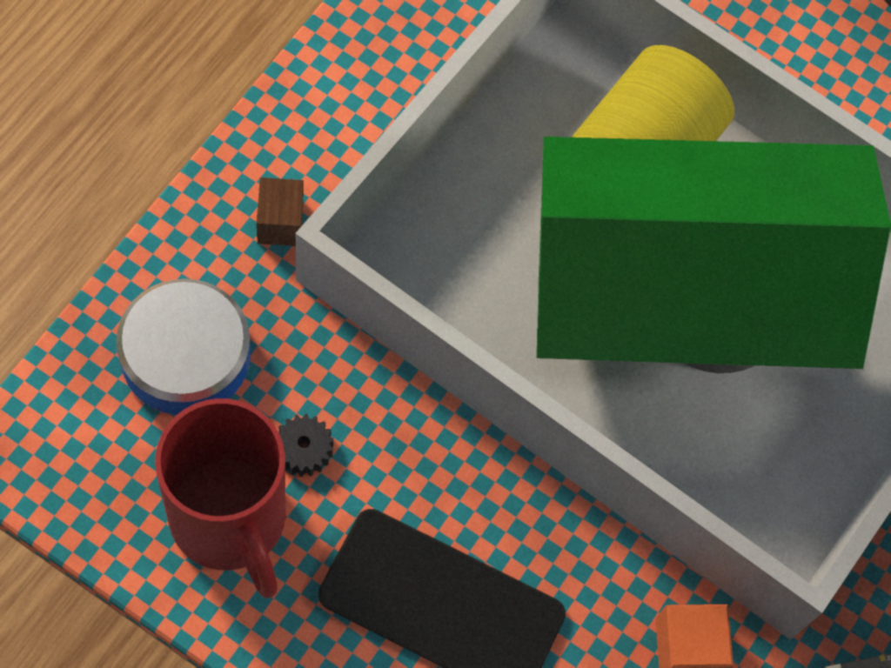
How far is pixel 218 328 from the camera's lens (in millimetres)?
1161

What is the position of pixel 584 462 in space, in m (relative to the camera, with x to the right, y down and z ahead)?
(0.087, 0.081, 1.137)

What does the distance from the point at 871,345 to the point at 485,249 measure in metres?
0.270

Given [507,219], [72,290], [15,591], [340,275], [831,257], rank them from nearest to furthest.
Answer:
1. [831,257]
2. [340,275]
3. [507,219]
4. [15,591]
5. [72,290]

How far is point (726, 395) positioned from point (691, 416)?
0.094 ft

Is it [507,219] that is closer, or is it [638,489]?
[638,489]

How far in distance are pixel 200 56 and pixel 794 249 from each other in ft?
3.657

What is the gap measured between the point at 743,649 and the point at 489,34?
1.431ft

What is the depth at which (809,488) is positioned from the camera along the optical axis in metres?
1.186

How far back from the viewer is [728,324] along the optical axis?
3.598 ft

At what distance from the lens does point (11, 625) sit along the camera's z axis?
5.829ft

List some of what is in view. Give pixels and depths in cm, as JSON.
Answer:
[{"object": "gear", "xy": [311, 437], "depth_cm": 116.0}, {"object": "phone", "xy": [438, 598], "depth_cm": 113.4}]

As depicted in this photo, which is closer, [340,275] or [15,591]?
[340,275]

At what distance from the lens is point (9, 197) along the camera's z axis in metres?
1.947

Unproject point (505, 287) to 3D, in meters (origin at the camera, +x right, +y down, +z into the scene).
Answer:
(0.041, -0.031, 1.223)

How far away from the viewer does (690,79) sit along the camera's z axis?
119.0 centimetres

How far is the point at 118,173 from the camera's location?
1.968 m

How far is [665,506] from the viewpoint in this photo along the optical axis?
110.8cm
